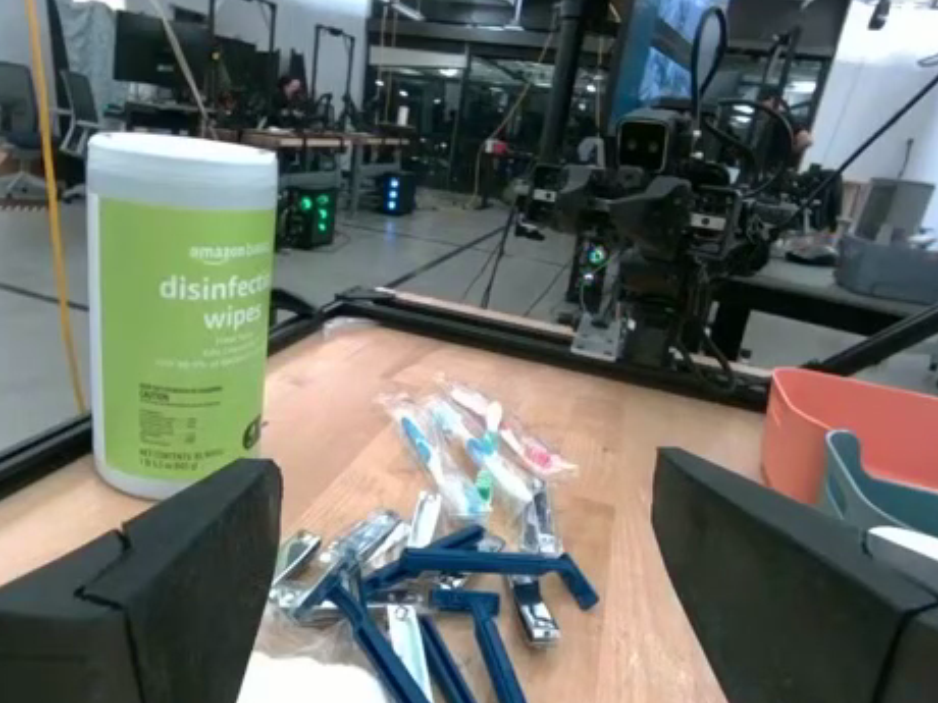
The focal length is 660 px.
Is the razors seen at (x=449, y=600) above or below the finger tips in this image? below
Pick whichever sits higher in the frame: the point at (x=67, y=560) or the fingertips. the fingertips
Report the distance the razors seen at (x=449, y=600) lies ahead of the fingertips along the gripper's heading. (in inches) 7.1in
